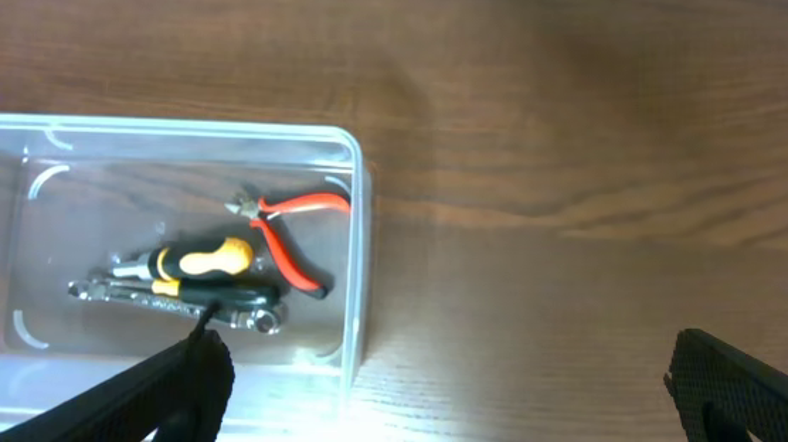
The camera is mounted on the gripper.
Operator: Must the end effector translate rightward to align with the screwdriver at column 213, row 258?
Robot: No.
Operator: need to line the fingers up with the pliers, which way, left or right?
Robot: Left.
Operator: The container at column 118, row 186: how far in front of the fingers, along the direction the hand points? Give it in centimeters.
Robot: Roughly 27.2 cm.
